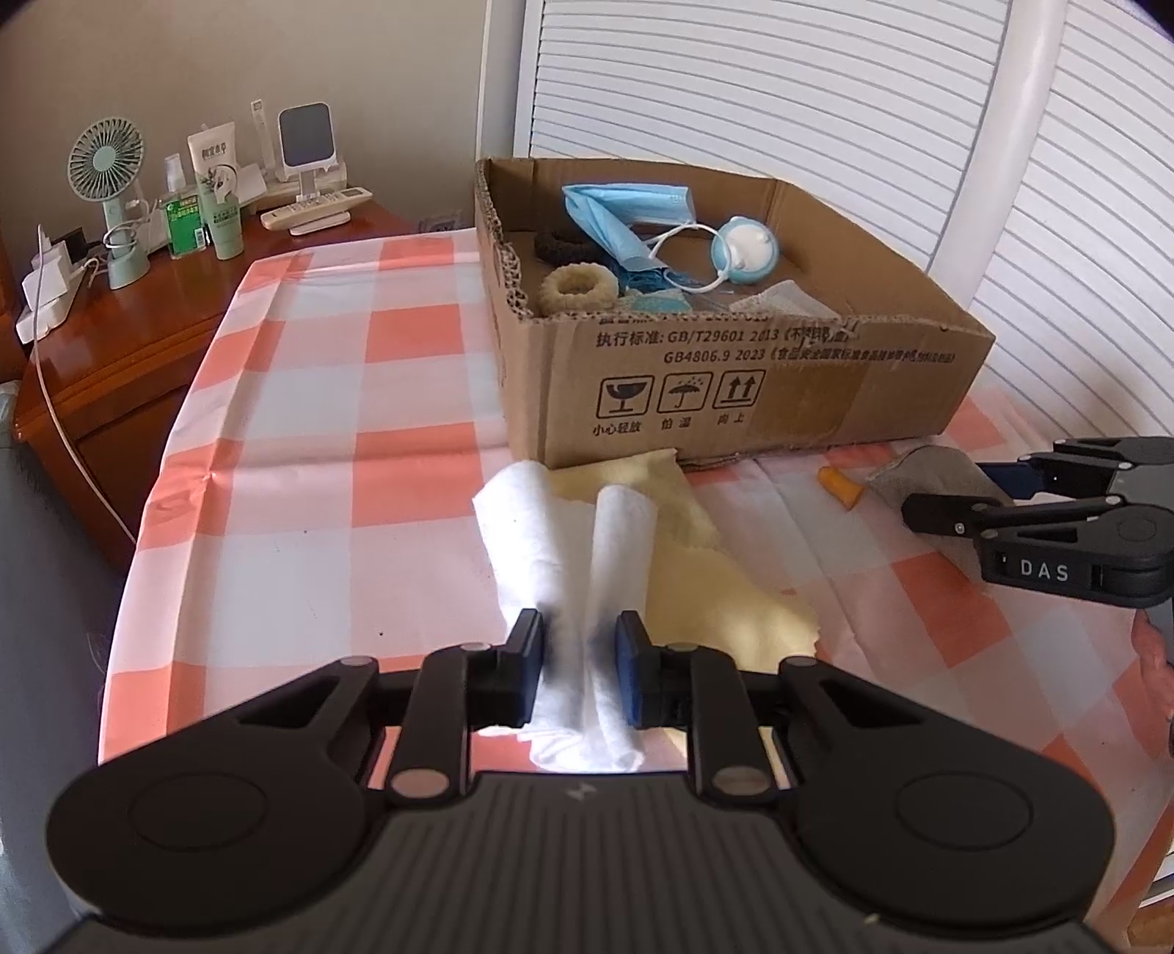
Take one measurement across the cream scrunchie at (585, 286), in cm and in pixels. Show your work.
Real span: about 4.2 cm
Edge pixels: (537, 292), (618, 285)
Span in the image = sqrt((618 - 537)^2 + (292 - 285)^2) = 81 px
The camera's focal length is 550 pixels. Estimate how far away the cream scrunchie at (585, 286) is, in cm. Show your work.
Depth = focal length * real span / span in the image = 550 * 4.2 / 81 = 28.5 cm
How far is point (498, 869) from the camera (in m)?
0.046
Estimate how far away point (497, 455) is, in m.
0.236
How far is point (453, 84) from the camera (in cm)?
72.7
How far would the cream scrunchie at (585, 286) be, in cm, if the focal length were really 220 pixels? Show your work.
Depth = focal length * real span / span in the image = 220 * 4.2 / 81 = 11.4 cm
